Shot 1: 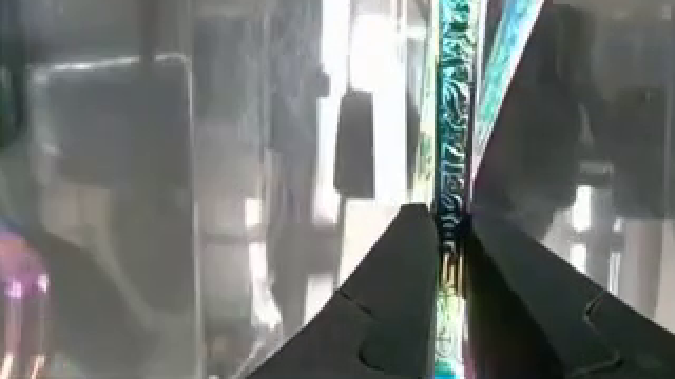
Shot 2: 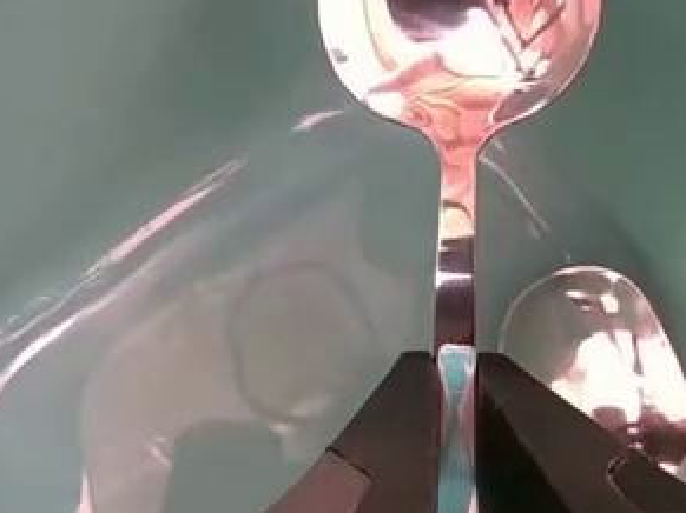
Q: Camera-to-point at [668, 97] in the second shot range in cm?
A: roughly 17.0 cm
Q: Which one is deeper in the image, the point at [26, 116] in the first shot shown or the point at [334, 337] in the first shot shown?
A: the point at [26, 116] in the first shot shown
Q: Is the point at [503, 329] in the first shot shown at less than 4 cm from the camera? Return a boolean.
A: false
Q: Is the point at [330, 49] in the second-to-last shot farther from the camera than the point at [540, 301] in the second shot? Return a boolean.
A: true
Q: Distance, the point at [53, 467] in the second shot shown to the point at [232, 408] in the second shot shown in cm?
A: roughly 3.9 cm
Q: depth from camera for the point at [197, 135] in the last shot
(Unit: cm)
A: roughly 17.7 cm
